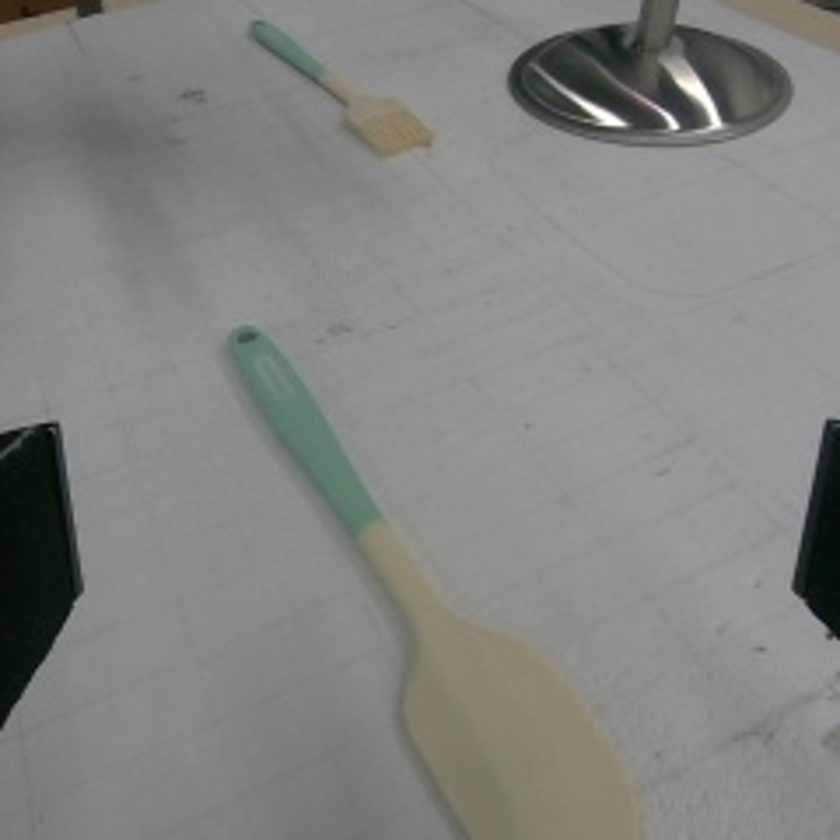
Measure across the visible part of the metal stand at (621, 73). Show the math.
Actual size ≈ 14.3 cm
Opposite edges: (512, 73), (785, 73)
Apparent size = 785 − 512 = 273 px
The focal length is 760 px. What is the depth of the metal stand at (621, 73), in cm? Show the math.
Depth = focal length × actual size ÷ apparent size = 760 × 14.3 ÷ 273 = 39.8 cm
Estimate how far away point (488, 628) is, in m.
0.204
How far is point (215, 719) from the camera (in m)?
0.193
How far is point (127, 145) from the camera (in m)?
0.411
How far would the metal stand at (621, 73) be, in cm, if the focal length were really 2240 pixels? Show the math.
Depth = focal length × actual size ÷ apparent size = 2240 × 14.3 ÷ 273 = 117.3 cm
